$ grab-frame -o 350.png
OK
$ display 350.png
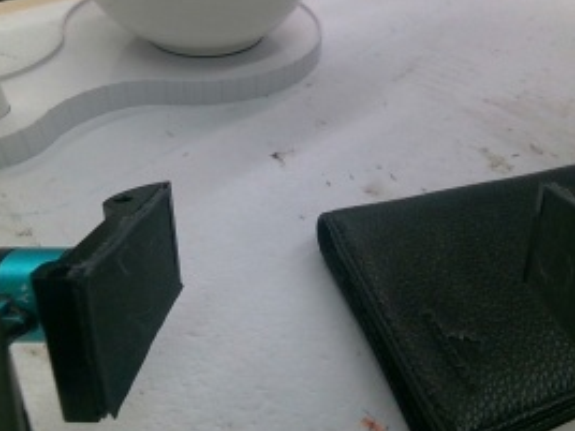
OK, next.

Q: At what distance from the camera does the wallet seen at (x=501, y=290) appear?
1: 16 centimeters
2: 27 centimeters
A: 1: 16 centimeters
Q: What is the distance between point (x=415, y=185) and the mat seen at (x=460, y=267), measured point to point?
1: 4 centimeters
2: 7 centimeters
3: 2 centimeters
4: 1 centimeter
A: 2: 7 centimeters
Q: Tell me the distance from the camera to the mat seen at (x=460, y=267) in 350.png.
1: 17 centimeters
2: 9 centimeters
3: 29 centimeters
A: 1: 17 centimeters
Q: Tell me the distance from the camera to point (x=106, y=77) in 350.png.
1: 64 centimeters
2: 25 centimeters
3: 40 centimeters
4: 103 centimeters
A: 2: 25 centimeters
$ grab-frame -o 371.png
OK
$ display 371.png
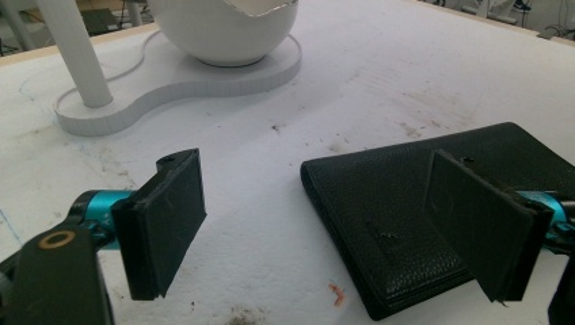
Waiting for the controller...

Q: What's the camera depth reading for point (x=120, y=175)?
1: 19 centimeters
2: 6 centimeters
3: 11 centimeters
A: 1: 19 centimeters
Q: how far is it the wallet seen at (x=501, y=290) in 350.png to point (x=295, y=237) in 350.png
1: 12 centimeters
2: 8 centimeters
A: 2: 8 centimeters
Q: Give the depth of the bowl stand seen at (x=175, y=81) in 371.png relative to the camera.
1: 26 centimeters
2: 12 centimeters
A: 1: 26 centimeters
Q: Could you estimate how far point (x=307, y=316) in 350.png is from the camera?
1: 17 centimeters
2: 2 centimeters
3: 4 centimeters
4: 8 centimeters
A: 1: 17 centimeters
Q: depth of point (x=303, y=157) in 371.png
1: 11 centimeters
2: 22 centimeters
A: 2: 22 centimeters
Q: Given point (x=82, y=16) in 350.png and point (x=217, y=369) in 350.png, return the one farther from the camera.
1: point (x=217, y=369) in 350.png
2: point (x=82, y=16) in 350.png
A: 2: point (x=82, y=16) in 350.png
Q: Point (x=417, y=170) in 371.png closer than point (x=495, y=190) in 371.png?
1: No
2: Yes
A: 1: No
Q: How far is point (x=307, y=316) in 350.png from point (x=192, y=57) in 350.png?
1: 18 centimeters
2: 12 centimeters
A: 1: 18 centimeters
